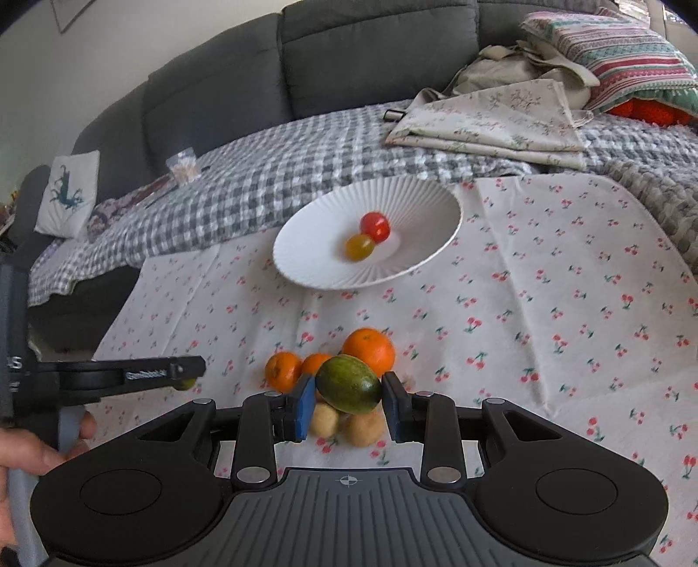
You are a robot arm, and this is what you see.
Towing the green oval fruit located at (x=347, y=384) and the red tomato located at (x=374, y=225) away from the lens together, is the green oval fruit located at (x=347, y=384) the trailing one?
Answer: Yes.
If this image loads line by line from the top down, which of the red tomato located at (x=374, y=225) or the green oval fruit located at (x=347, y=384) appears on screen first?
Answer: The red tomato.
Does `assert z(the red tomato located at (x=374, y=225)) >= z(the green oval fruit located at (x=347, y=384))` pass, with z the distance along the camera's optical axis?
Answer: Yes.
